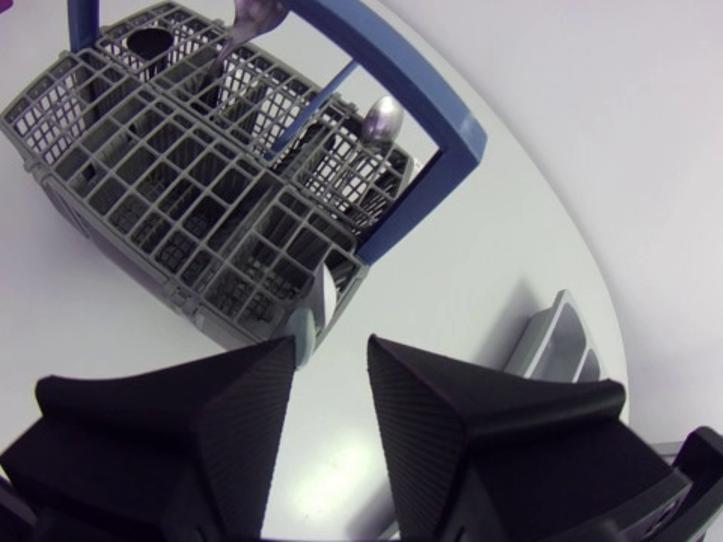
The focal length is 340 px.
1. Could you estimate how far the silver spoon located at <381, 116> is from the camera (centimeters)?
Its depth is about 17.8 centimeters.
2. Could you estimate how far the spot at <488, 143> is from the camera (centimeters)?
Its depth is about 47.6 centimeters.
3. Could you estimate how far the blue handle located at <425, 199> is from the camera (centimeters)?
Its depth is about 11.9 centimeters.
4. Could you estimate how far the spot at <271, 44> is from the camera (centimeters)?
Its depth is about 33.9 centimeters.
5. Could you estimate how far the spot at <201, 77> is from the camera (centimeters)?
Its depth is about 15.8 centimeters.
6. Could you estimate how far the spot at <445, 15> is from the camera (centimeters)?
Its depth is about 46.0 centimeters.
